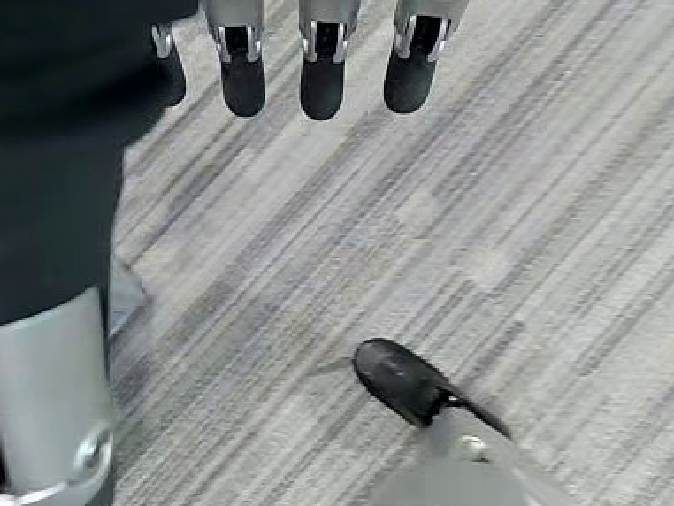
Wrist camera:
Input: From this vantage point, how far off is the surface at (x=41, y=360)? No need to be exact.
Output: 0.06 m
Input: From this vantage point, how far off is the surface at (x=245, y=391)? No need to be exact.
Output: 0.63 m
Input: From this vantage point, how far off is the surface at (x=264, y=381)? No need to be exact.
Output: 0.63 m
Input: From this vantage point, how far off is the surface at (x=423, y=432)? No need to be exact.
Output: 0.61 m
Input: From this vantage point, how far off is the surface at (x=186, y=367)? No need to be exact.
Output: 0.64 m
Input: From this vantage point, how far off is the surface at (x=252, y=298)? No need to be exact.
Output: 0.65 m
